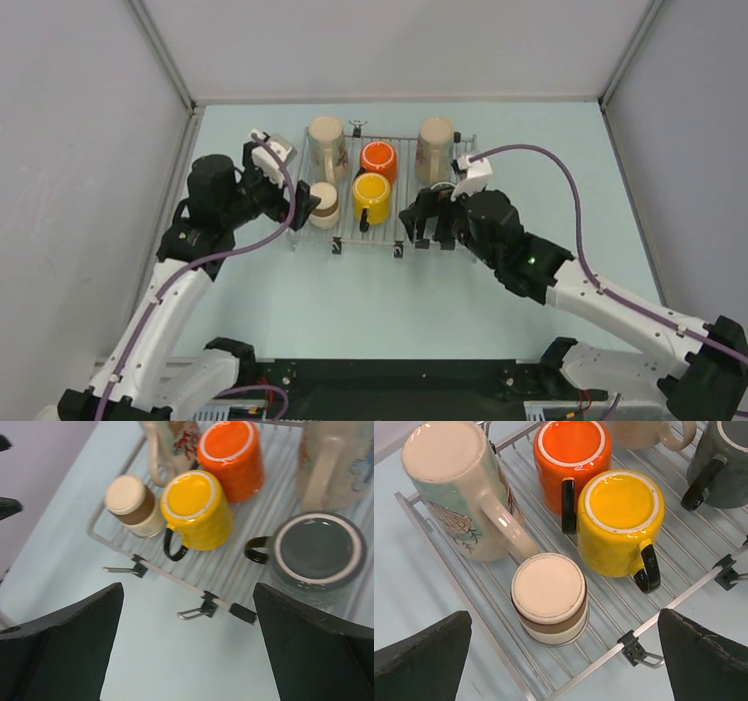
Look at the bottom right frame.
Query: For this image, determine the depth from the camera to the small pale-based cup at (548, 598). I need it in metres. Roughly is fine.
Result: 0.28 metres.
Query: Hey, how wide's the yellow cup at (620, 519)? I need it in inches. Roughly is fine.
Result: 3 inches.
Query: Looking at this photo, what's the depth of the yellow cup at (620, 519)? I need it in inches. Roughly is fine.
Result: 12 inches.
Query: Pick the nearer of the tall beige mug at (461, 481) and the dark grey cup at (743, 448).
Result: The tall beige mug.
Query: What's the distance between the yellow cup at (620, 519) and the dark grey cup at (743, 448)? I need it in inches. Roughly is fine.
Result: 6 inches.
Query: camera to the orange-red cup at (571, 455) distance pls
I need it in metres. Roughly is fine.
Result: 0.33 metres.
